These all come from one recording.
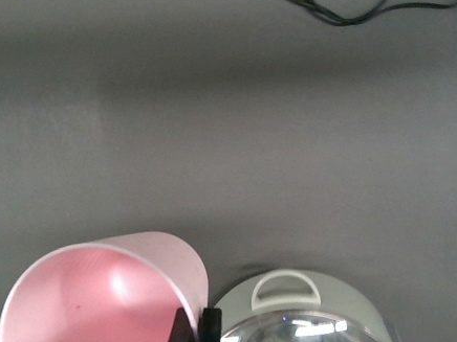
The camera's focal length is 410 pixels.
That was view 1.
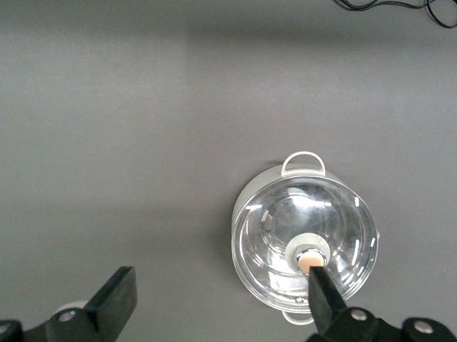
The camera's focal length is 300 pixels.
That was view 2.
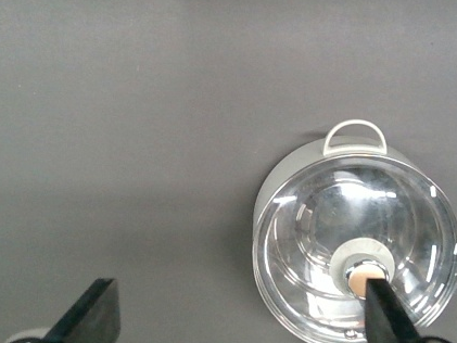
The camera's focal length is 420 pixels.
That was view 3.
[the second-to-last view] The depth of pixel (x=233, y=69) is 572 millimeters.
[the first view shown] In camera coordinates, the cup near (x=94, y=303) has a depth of 198 millimeters.
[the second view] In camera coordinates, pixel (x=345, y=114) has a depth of 574 millimeters.
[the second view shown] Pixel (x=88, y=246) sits 643 millimeters from the camera.
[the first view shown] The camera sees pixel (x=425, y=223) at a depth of 513 millimeters.
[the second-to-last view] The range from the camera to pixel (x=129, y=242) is 637 millimeters.
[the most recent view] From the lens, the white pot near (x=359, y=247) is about 436 millimeters away.
